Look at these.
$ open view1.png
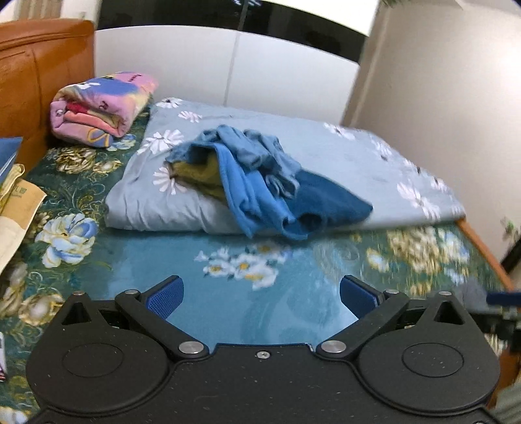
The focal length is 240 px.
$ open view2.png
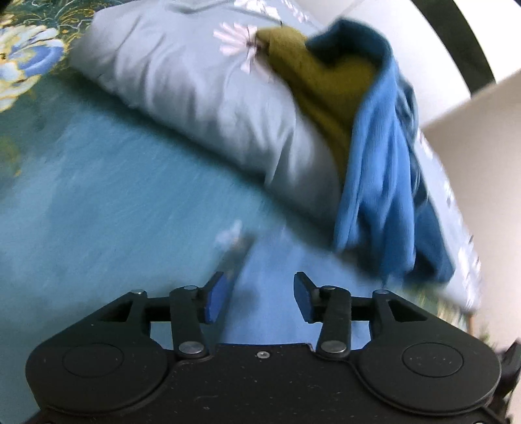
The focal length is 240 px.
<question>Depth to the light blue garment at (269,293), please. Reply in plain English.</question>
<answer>Somewhere near 232 millimetres.</answer>
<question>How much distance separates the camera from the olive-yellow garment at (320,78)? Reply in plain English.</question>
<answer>249 millimetres or so.</answer>
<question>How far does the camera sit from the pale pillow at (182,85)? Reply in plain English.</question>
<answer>The depth is 179 millimetres.</answer>
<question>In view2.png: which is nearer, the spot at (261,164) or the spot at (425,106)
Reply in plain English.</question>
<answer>the spot at (261,164)</answer>
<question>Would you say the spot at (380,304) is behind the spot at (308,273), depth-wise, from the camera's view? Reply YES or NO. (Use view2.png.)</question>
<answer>NO</answer>
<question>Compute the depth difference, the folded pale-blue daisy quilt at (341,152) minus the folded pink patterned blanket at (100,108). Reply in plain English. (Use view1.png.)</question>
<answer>Approximately 410 millimetres.</answer>
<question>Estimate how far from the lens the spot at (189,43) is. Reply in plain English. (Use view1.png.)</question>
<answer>1329 millimetres, roughly.</answer>
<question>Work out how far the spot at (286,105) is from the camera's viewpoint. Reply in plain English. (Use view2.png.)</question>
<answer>Roughly 245 millimetres from the viewpoint.</answer>
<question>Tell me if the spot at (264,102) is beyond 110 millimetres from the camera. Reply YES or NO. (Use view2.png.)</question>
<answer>YES</answer>
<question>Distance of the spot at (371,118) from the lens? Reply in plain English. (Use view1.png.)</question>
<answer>Approximately 3049 millimetres.</answer>
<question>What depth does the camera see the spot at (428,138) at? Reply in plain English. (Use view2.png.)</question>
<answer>It's 2631 millimetres away.</answer>
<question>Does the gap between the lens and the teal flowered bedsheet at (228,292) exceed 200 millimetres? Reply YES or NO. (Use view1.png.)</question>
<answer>YES</answer>
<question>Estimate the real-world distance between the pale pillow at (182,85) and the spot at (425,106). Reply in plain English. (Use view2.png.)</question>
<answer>Somewhere around 1847 millimetres.</answer>
